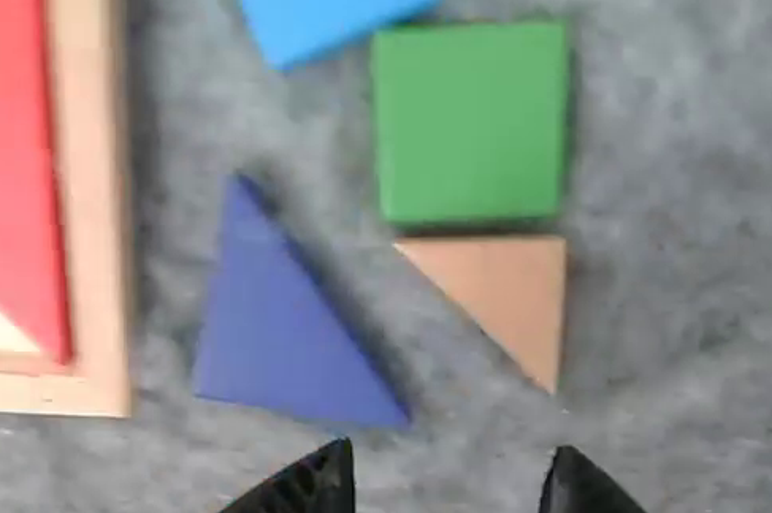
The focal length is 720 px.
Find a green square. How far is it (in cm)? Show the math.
Location: (470, 124)
Edges: (469, 26), (478, 219)
Apparent size = √((478 - 469)² + (219 - 26)²) = 193 px
Actual size ≈ 3.4 cm
Distance from the camera = focal length · actual size / apparent size = 720 · 3.4 / 193 = 12.7 cm
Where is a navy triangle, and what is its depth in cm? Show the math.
Location: (278, 328)
Edges: (195, 385), (325, 298)
Apparent size = √((325 - 195)² + (385 - 298)²) = 156 px
Actual size ≈ 3.3 cm
Distance from the camera = focal length · actual size / apparent size = 720 · 3.3 / 156 = 15.2 cm
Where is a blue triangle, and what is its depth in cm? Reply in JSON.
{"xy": [325, 8], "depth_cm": 12.6}
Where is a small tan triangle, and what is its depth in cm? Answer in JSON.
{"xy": [504, 296], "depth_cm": 14.5}
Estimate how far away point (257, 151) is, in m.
0.14
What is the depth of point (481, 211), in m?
0.14
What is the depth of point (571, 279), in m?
0.15
